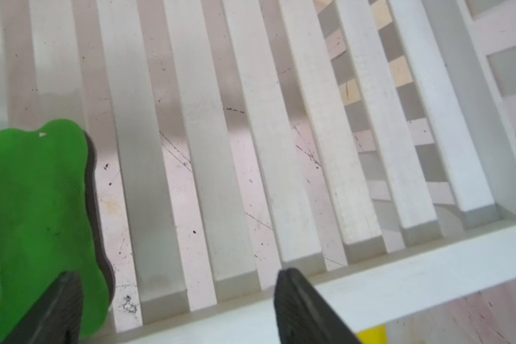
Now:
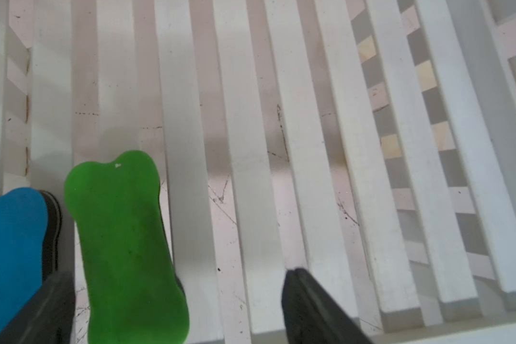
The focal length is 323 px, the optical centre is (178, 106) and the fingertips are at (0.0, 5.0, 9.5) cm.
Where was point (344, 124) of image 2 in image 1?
[298, 61]
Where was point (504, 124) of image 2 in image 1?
[457, 47]
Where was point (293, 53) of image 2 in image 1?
out of view
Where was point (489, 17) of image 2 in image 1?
out of view
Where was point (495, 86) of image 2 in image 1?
[446, 10]
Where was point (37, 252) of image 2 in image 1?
out of view
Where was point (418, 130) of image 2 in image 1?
[374, 61]
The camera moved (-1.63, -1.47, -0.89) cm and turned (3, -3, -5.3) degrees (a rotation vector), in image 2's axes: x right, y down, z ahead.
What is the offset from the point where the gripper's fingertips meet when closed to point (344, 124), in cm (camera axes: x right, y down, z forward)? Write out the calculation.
In image 1: (298, 61)
Lens distortion: small, but non-square pixels can throw off triangulation
Estimated depth ≈ 16.6 cm
Right of the camera = (x − centre x) × depth ÷ focal length = (344 − 178) × 16.6 ÷ 323 = 8.5 cm
Down from the camera = (y − centre y) × depth ÷ focal length = (124 − 106) × 16.6 ÷ 323 = 0.9 cm
From the fingertips = (right, down, depth) − fingertips = (8.5, 0.9, 16.6) − (0.0, 5.0, 9.5) = (8.5, -4.1, 7.1) cm
Is that point where the fingertips would close? no
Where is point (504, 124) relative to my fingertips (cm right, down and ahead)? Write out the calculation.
In image 1: (457, 47)
Lens distortion: small, but non-square pixels can throw off triangulation
Estimated depth ≈ 16.6 cm
Right of the camera = (x − centre x) × depth ÷ focal length = (504 − 178) × 16.6 ÷ 323 = 16.8 cm
Down from the camera = (y − centre y) × depth ÷ focal length = (124 − 106) × 16.6 ÷ 323 = 0.9 cm
From the fingertips = (right, down, depth) − fingertips = (16.8, 0.9, 16.6) − (0.0, 5.0, 9.5) = (16.8, -4.1, 7.1) cm
Is that point where the fingertips would close? no
